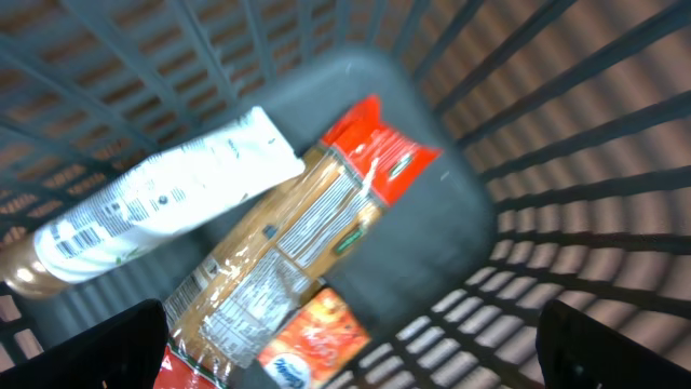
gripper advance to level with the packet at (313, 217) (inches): 6
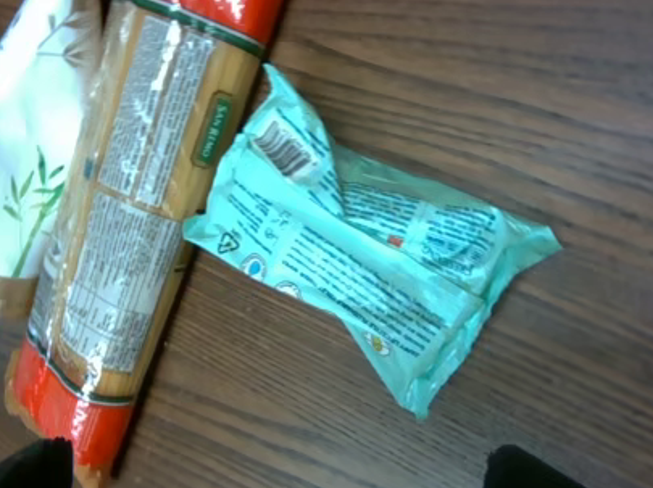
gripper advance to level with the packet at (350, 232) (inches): 4
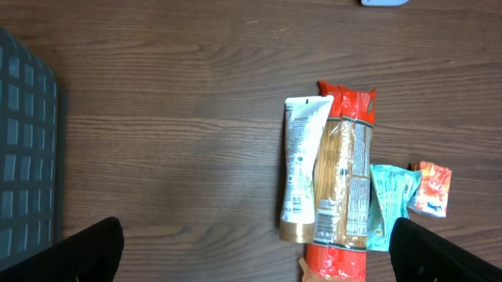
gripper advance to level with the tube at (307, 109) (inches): 11
